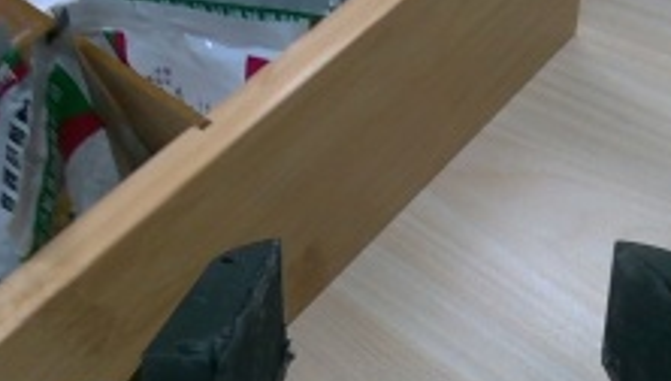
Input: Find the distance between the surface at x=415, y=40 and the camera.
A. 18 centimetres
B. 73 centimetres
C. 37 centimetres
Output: A. 18 centimetres
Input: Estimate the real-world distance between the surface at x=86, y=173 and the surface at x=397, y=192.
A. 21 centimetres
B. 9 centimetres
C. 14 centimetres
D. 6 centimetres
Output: B. 9 centimetres
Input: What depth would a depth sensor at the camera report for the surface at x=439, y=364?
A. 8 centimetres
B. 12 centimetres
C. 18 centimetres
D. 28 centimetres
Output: C. 18 centimetres
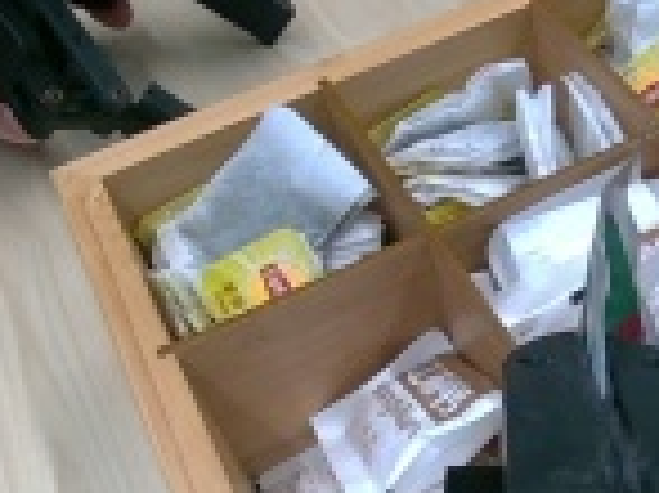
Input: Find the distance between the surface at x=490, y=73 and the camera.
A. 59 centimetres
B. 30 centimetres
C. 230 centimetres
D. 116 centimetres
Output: B. 30 centimetres
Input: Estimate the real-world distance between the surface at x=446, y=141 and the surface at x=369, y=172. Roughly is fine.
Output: 3 centimetres
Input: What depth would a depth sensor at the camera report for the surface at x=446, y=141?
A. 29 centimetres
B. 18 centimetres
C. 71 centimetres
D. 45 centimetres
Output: A. 29 centimetres
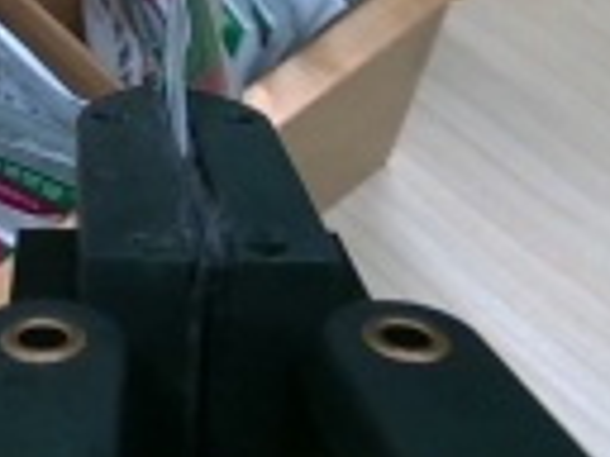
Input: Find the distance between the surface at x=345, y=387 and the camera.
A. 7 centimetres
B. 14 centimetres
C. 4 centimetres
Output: A. 7 centimetres
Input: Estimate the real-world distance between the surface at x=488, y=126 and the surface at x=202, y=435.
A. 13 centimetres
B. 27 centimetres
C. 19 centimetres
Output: B. 27 centimetres
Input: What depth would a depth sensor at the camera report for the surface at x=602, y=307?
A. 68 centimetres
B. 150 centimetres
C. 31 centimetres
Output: C. 31 centimetres
